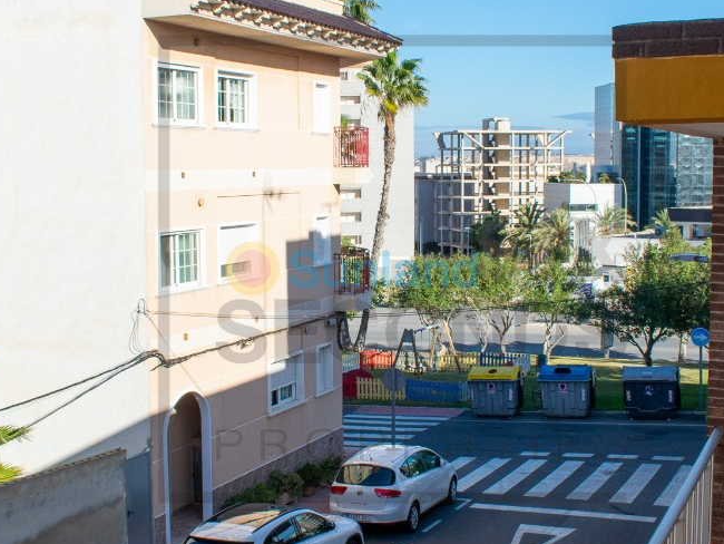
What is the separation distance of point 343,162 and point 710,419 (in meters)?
17.3

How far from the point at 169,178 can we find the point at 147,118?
45.4 inches

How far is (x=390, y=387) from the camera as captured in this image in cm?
2241

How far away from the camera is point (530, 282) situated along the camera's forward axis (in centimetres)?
5149

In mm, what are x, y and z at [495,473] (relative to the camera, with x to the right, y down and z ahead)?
(3125, 4720, 23892)

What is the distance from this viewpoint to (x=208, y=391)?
1908cm

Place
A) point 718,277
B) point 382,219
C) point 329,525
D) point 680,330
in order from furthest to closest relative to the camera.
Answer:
1. point 382,219
2. point 680,330
3. point 329,525
4. point 718,277

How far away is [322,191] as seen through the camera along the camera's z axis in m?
23.2

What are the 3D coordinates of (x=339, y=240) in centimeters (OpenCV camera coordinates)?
(-54, -75, 2400)

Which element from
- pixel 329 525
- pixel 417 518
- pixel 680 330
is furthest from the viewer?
pixel 680 330

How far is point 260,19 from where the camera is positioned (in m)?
18.7

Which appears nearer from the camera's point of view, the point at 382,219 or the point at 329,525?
the point at 329,525

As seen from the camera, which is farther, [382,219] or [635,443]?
[382,219]

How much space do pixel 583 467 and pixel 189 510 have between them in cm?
950

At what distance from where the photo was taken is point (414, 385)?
3639 centimetres

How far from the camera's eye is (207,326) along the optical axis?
62.4 ft

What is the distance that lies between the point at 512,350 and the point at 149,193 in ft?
150

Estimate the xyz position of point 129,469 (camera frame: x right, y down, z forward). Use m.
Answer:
(-3.95, 3.37, 17.31)

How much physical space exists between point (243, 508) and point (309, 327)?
7.65 meters

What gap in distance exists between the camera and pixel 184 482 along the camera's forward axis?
2045 cm

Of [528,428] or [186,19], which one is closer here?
[186,19]

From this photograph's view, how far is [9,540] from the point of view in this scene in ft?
49.3

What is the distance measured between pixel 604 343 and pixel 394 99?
25.0m
